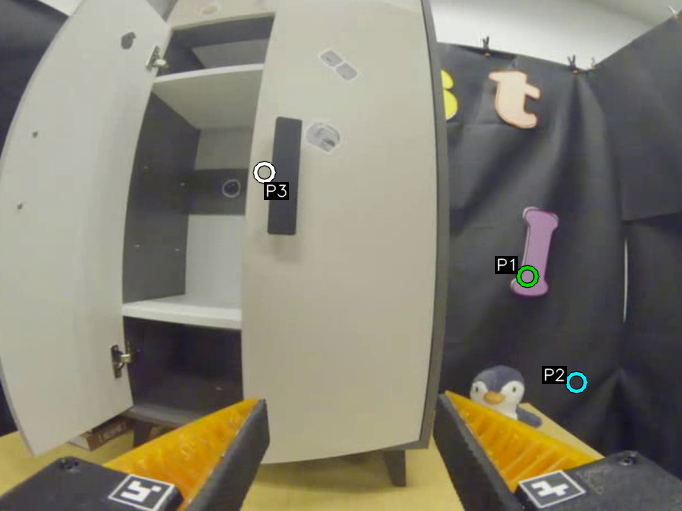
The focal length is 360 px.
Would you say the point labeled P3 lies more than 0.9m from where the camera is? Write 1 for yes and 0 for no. 0
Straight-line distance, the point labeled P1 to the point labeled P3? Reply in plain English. About 0.88m.
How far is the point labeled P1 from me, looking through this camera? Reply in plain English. I'd say 0.98m.
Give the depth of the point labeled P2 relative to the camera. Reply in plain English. The depth is 0.94m.
